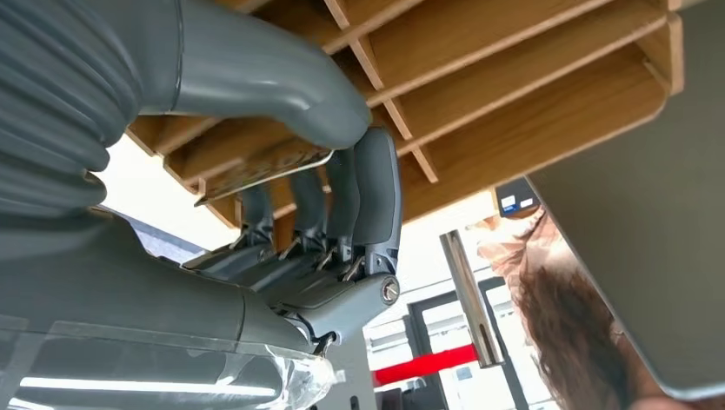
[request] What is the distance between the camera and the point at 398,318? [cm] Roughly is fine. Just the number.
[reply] 306
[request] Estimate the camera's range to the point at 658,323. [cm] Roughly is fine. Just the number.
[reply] 13
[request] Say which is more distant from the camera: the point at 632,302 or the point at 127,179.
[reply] point at 127,179
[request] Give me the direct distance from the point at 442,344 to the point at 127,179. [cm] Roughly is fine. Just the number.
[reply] 302
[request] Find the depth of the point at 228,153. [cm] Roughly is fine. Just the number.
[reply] 17
